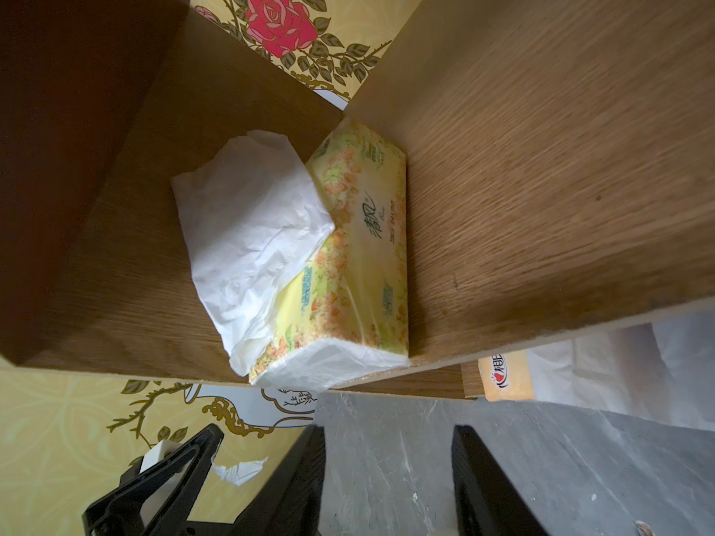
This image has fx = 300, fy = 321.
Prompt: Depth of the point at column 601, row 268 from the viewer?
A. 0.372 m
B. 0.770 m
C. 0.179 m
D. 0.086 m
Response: D.

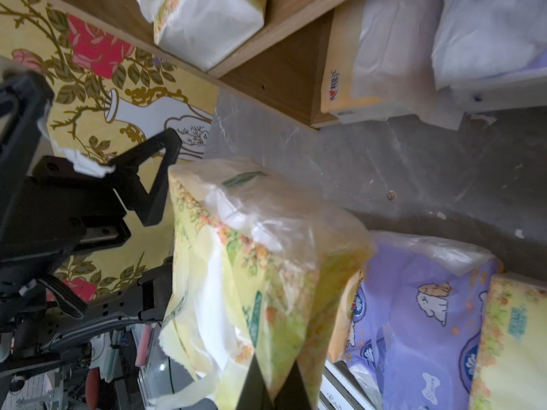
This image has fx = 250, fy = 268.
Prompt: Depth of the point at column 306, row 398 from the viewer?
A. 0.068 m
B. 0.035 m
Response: A.

